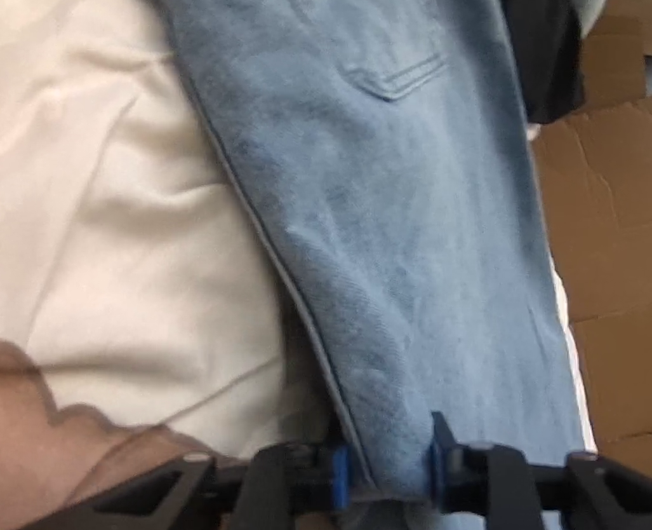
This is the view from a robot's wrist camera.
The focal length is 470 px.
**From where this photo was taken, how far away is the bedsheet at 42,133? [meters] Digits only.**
0.088

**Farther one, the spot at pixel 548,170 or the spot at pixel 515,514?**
spot at pixel 548,170

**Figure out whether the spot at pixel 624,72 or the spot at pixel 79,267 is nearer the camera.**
spot at pixel 79,267

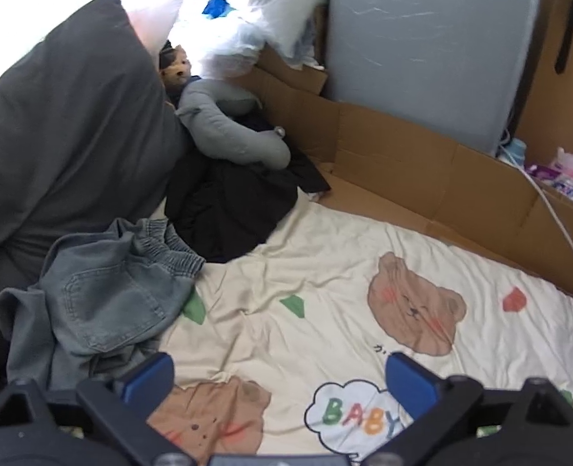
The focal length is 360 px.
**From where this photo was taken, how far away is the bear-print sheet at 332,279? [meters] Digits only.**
0.677

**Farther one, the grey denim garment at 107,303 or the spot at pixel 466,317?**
spot at pixel 466,317

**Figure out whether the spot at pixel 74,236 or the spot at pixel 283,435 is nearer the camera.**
spot at pixel 283,435

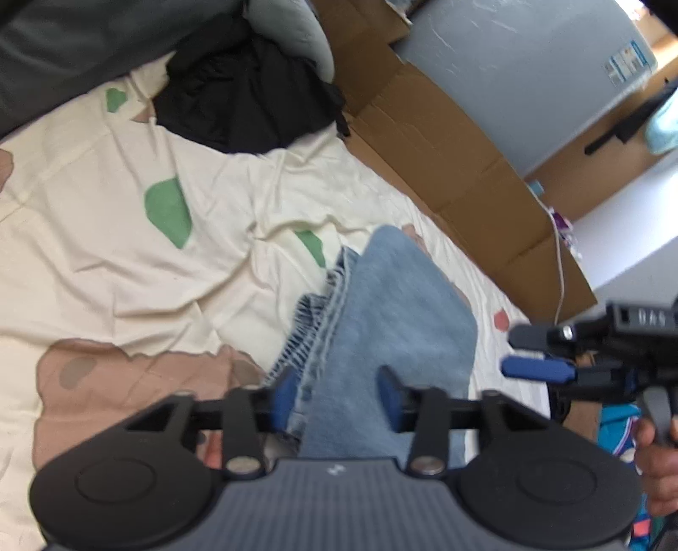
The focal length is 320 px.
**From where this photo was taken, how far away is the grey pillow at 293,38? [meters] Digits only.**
0.349

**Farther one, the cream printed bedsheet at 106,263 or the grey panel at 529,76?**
grey panel

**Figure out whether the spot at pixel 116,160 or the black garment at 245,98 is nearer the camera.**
spot at pixel 116,160

